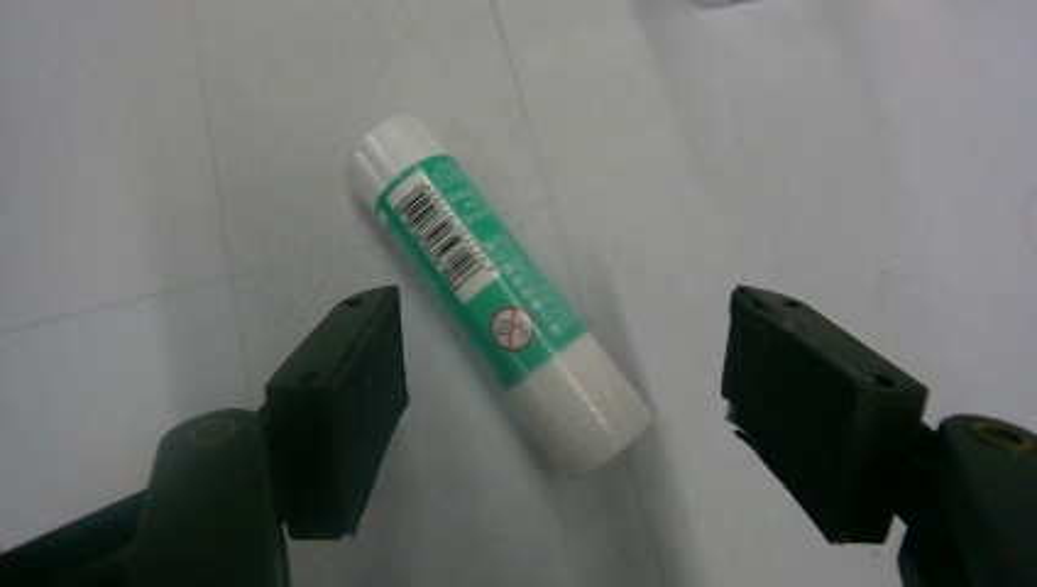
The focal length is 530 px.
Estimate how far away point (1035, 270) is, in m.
0.15
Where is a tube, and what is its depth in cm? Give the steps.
Location: (497, 287)
Edges: (370, 129), (615, 453)
Span in pixels = sqrt((615 - 370)**2 + (453 - 129)**2) = 406 px
Real span ~ 9.6 cm
Depth = focal length * real span / span in pixels = 530 * 9.6 / 406 = 12.5 cm
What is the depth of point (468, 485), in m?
0.14
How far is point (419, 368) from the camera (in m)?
0.14
